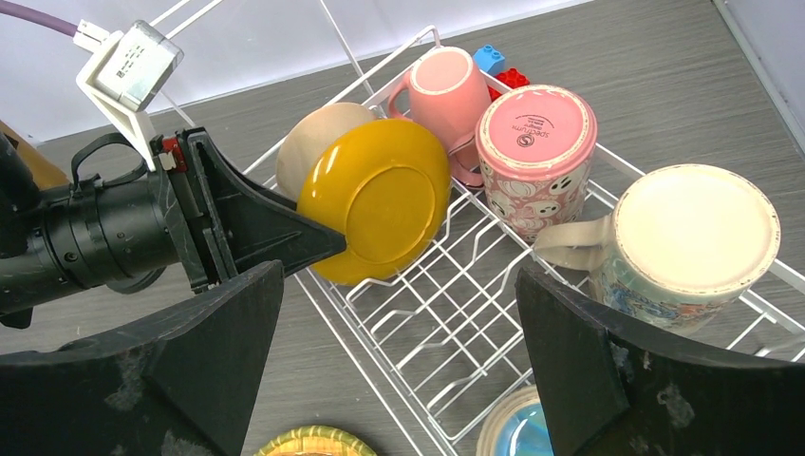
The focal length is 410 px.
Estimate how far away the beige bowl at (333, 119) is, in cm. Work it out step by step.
Real size ≈ 9.4 cm
Edge pixels: (277, 182), (354, 102)
Size in pixels = √((354 - 277)² + (182 - 102)²) = 111 px
Depth = focal length · real size / size in pixels = 410 · 9.4 / 111 = 34.7 cm
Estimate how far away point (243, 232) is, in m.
0.257
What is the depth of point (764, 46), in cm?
45.1
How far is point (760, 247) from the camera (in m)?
0.198
